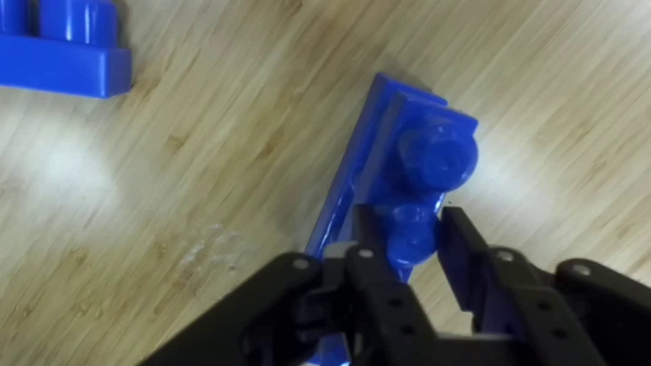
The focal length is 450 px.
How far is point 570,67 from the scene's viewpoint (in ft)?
0.717

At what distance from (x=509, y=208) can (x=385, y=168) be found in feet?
0.385

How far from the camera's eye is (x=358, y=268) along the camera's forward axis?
119 mm

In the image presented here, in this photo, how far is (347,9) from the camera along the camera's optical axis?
19.7 cm

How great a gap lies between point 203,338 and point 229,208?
0.460 feet

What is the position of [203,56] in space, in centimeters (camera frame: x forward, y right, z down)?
(19.8, -5.4, -5.6)

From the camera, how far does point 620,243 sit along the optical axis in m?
0.266

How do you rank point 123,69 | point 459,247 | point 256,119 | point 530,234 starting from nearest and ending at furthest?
point 459,247 → point 123,69 → point 256,119 → point 530,234

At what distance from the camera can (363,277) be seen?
4.48 inches

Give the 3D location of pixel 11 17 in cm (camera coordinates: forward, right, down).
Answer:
(16.3, -11.3, -6.0)

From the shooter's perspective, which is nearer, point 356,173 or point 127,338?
point 356,173

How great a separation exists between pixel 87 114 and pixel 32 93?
0.023 m

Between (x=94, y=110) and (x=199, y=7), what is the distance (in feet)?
0.216

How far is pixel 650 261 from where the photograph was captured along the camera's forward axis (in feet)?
0.902

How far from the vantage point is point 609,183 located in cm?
24.8

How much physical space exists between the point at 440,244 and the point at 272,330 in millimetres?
88

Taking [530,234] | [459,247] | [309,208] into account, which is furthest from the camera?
[530,234]

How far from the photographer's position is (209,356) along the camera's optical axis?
0.284 ft

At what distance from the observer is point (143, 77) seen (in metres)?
0.199

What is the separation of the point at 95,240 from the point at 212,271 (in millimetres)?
59

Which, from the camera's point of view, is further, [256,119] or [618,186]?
[618,186]

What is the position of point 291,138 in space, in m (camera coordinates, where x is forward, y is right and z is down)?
(0.217, -0.016, -0.022)
